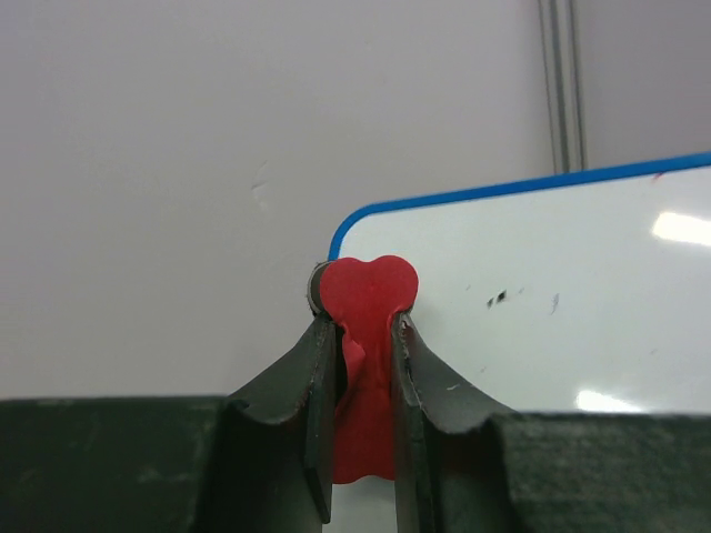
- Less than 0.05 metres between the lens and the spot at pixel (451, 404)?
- no
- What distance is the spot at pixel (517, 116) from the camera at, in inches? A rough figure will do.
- around 20 inches
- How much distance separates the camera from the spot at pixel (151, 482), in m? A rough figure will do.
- around 0.03 metres
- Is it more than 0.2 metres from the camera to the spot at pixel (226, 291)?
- yes
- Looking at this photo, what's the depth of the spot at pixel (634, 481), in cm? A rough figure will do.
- around 3 centimetres
